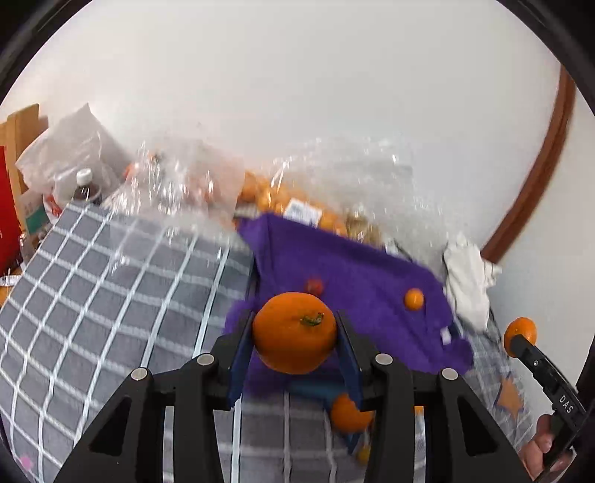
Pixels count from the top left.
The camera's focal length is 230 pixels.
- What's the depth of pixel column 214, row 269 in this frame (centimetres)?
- Roughly 24.6 cm.
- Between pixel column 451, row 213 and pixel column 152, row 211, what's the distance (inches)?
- Straight line: 25.7 in.
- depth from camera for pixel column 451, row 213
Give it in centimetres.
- About 49.8 cm.
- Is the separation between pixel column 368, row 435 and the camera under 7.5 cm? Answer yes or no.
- No
